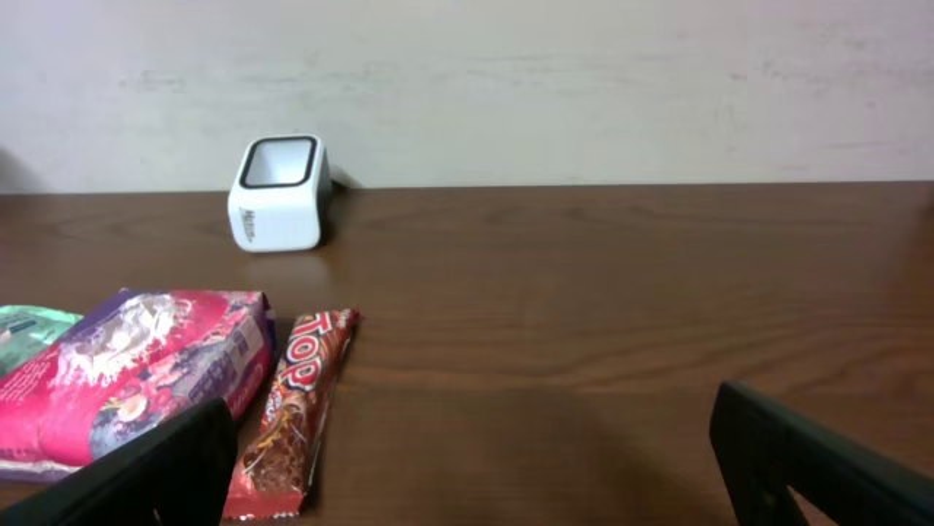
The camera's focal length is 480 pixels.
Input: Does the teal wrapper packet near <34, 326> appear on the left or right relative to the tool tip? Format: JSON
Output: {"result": "left"}
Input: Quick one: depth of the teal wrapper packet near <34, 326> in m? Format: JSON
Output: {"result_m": 0.331}
